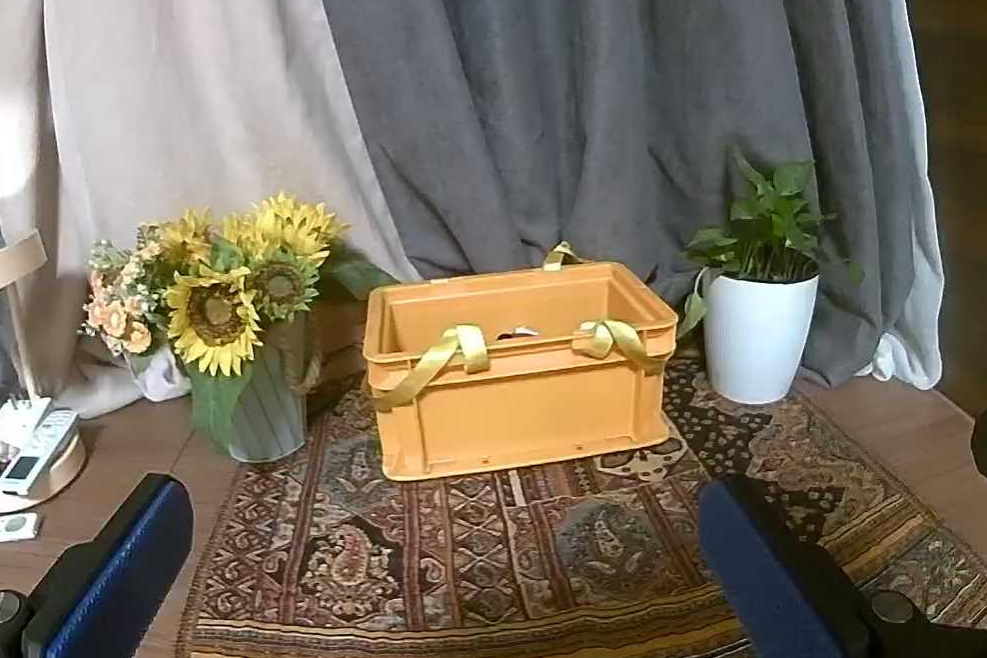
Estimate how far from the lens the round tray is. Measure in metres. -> ~0.565 metres
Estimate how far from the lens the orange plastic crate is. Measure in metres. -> ~0.562 metres
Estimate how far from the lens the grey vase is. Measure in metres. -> ~0.617 metres
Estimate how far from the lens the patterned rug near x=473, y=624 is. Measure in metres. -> ~0.415 metres
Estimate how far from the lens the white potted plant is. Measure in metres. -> ~0.593 metres
